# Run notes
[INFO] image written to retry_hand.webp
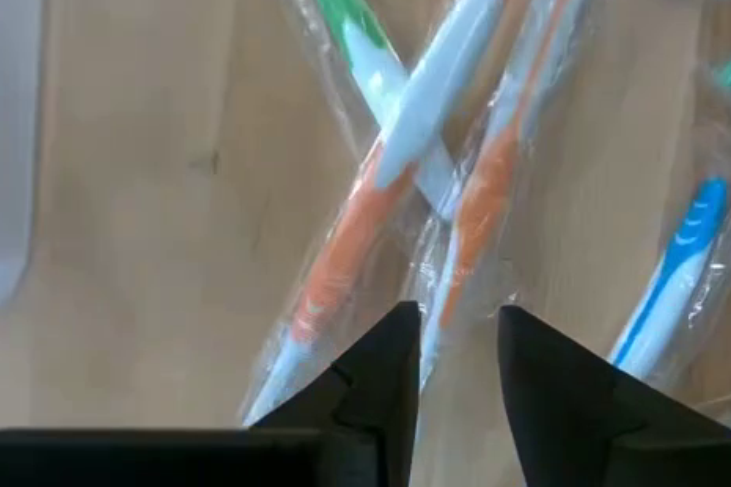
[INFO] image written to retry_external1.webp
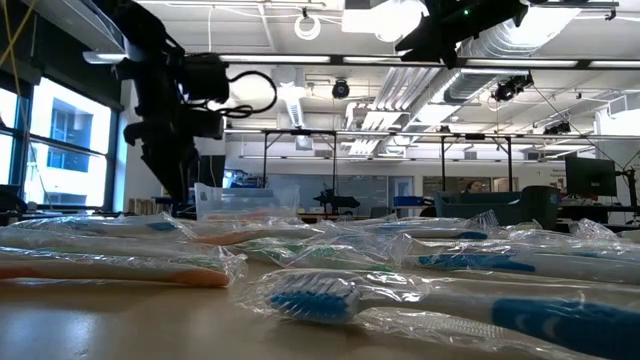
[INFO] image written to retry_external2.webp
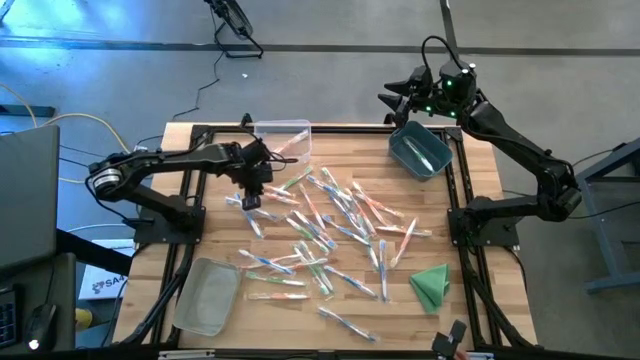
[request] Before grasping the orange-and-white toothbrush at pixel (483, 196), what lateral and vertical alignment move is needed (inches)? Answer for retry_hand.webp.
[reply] right by 0.4, up by 0.7
